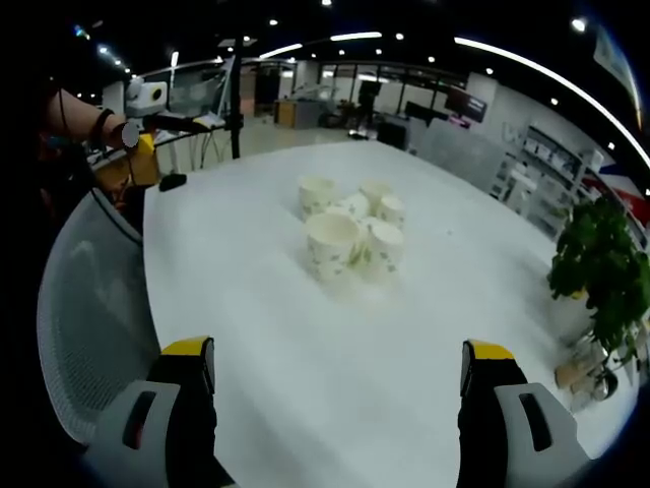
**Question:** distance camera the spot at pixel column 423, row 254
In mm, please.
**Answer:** 402 millimeters

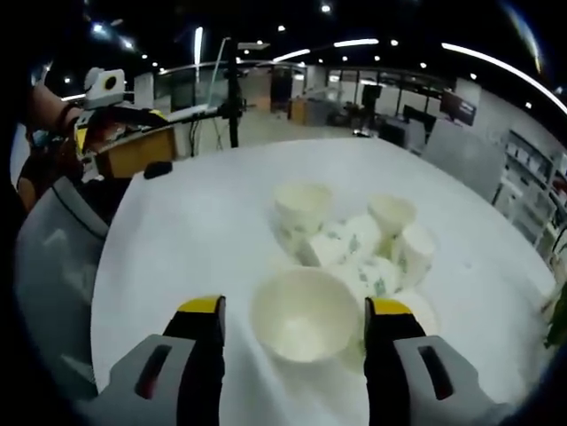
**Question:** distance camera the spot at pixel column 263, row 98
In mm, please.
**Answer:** 5210 millimeters

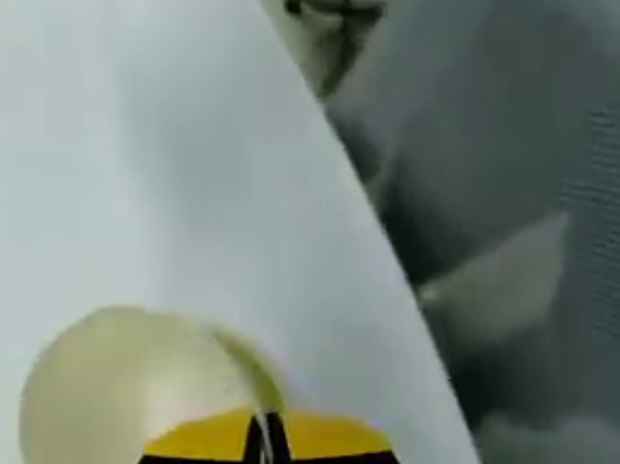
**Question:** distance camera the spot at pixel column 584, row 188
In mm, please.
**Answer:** 159 millimeters

